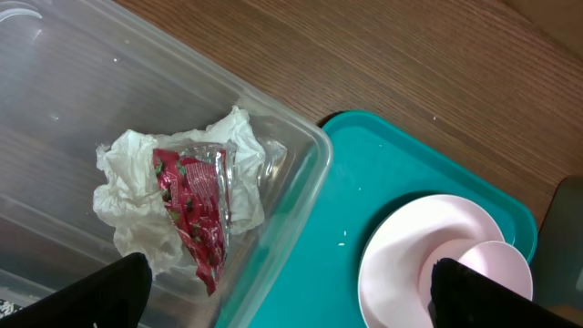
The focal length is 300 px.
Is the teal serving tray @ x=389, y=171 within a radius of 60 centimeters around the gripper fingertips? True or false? True
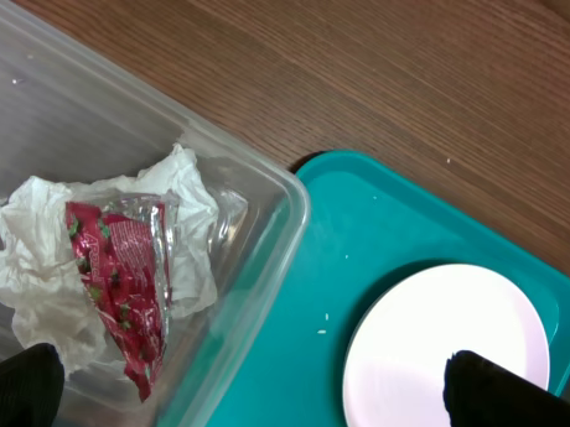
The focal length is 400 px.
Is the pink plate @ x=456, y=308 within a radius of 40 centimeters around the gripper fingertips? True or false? True
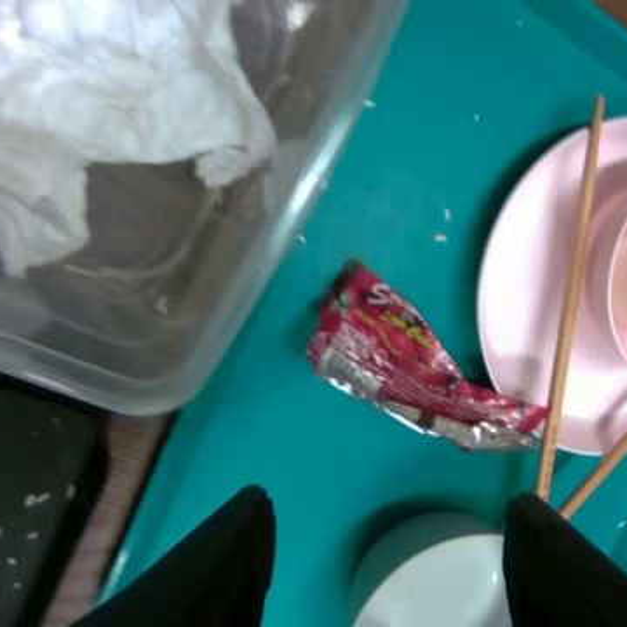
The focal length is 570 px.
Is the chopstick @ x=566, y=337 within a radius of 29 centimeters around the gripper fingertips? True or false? True
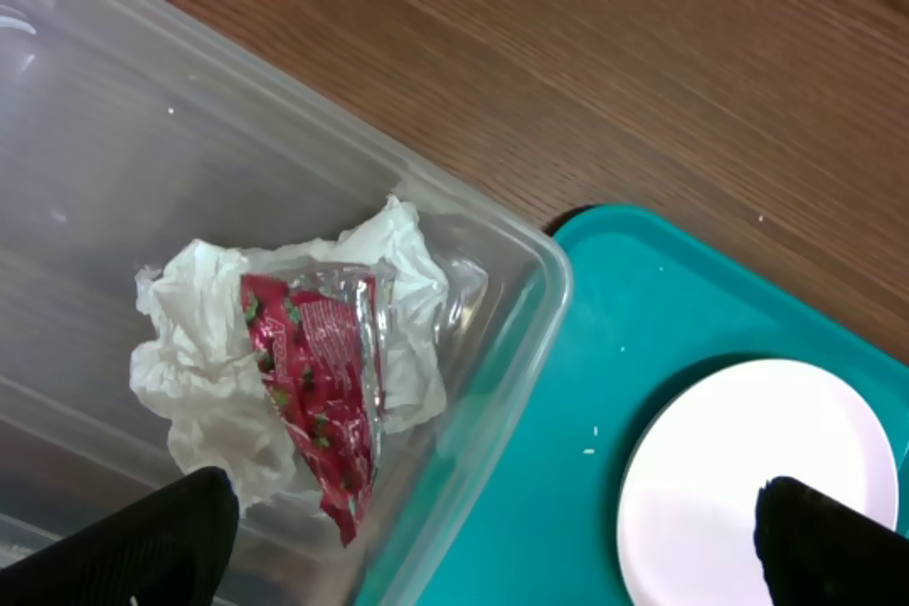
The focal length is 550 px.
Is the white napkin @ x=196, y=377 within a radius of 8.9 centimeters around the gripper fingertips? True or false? False
